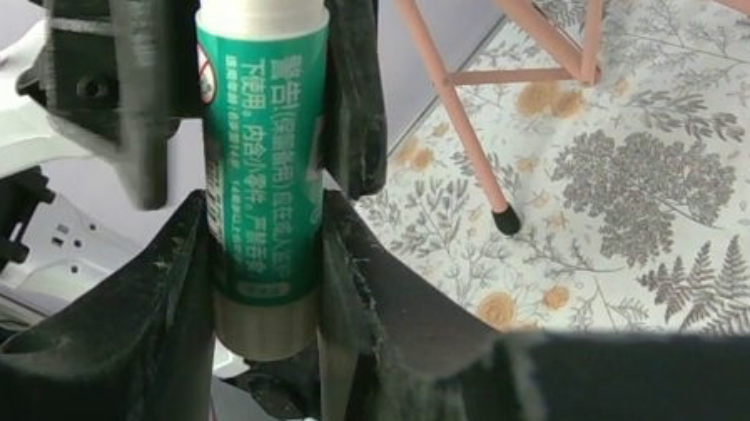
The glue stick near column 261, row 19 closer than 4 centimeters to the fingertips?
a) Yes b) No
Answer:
b)
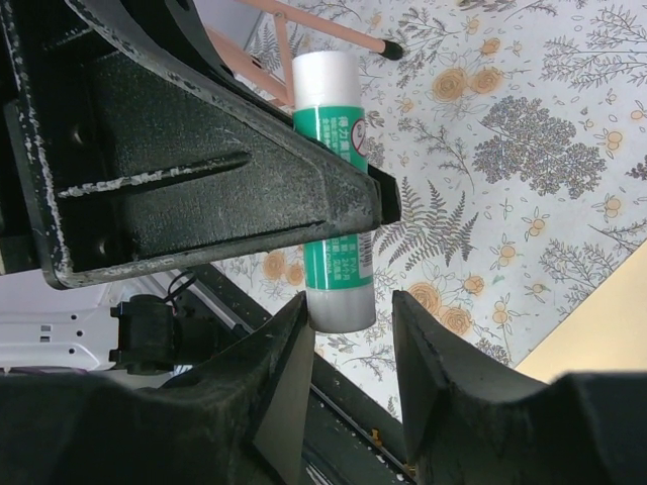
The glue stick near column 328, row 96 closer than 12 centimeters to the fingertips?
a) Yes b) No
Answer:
a)
